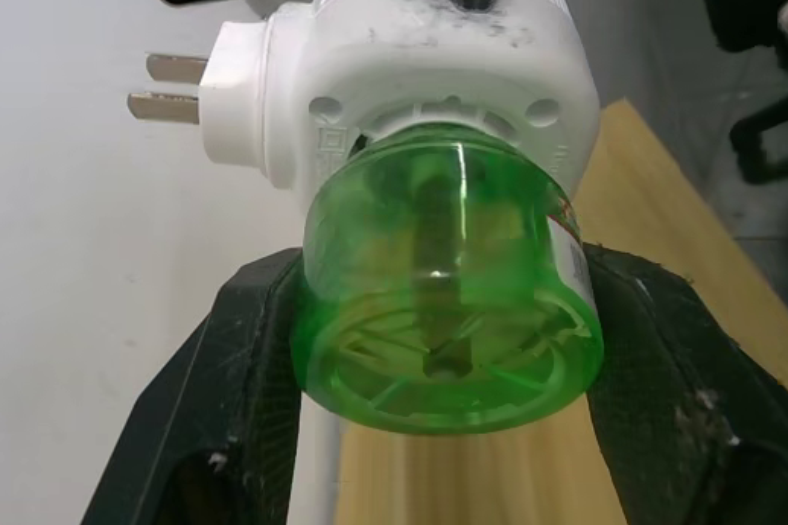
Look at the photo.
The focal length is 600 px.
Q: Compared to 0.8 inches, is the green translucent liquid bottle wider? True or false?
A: True.
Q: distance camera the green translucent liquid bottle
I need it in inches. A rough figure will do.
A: I'd estimate 3 inches.
